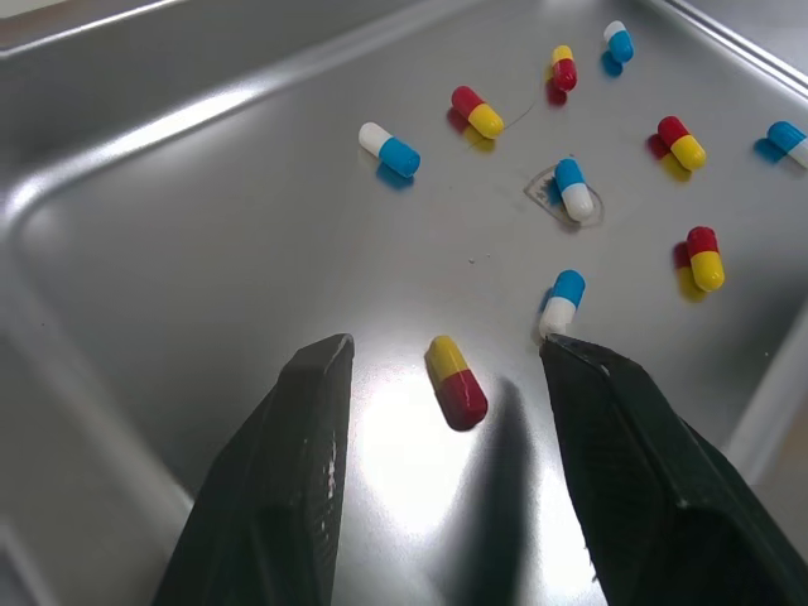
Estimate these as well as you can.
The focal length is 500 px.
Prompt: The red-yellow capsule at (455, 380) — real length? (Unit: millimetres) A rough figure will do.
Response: about 21 millimetres

